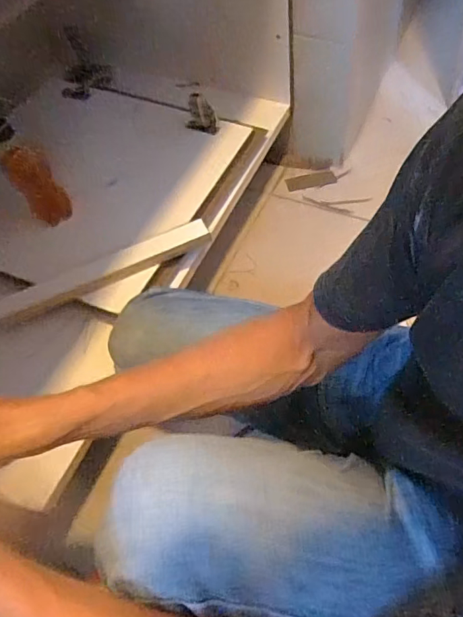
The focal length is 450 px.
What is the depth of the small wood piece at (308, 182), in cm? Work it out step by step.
Opposite edges: (286, 186), (337, 175)
True span ≈ 12.0 cm
Apparent span = sqrt((337 - 286)^2 + (186 - 175)^2) = 52 px
Distance from the camera = focal length * true span / apparent span = 450 * 12.0 / 52 = 103.8 cm
